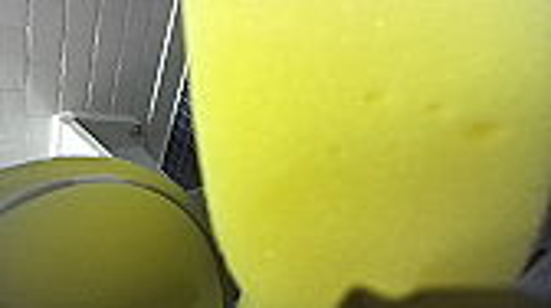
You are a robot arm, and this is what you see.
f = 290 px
Prompt: Which one is farther, camera-wise: the surface at x=172, y=40 or the surface at x=21, y=93? Tell me briefly.
Response: It would be the surface at x=172, y=40.

Prompt: For this image, determine the depth of the surface at x=136, y=67. Tell me briefly.
Response: Depth: 942 millimeters.

Prompt: Okay, the surface at x=175, y=37 versus the surface at x=18, y=67: which one's closer to the camera? Tell me briefly.
Response: Going with the surface at x=18, y=67.

Prompt: How far into the scene is the surface at x=27, y=67, counting from the camera? Tell me briefly.
Response: Somewhere near 701 millimeters.

Prompt: Depth reading at the surface at x=24, y=60? Tell me briefly.
Response: Around 689 millimeters.

Prompt: how far is the surface at x=24, y=60 from the surface at x=21, y=93 in real life
Tell me briefly.
Response: 86 millimeters

